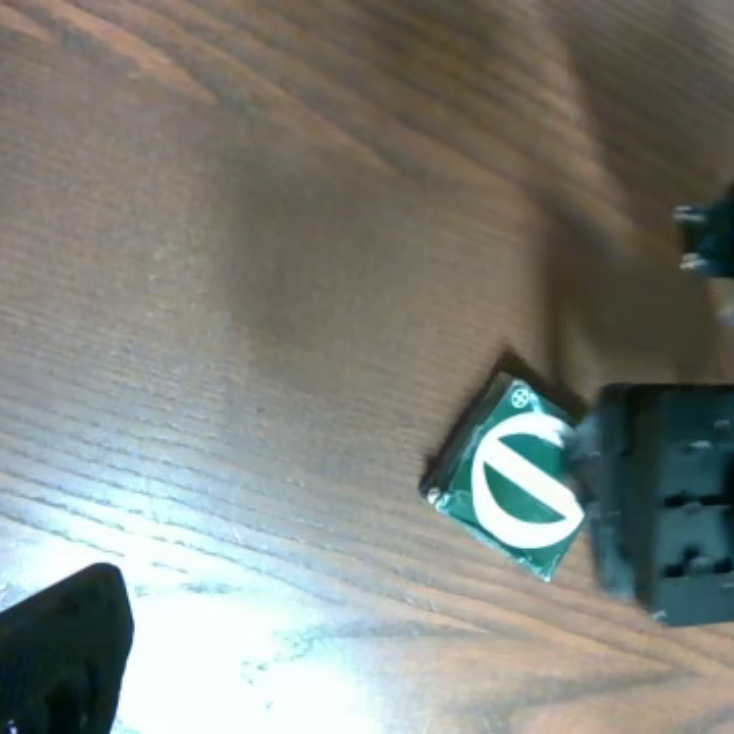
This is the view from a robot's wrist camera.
Is the green square packet at pixel column 498, row 478 on the left or right of the gripper as seen in the photo? Confirmed: right.
What is the remaining forward travel for the fingers to reach the green square packet at pixel column 498, row 478? Measure in inches. 6.0 inches ahead.
